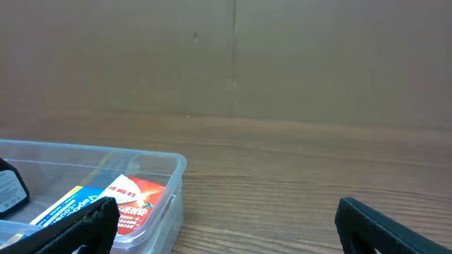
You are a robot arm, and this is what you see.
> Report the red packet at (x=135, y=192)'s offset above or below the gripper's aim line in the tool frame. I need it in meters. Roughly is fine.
down 0.11 m
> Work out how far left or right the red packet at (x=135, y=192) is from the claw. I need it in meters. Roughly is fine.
left 0.10 m
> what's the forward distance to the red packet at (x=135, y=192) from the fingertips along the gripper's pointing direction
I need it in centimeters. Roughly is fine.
14 cm
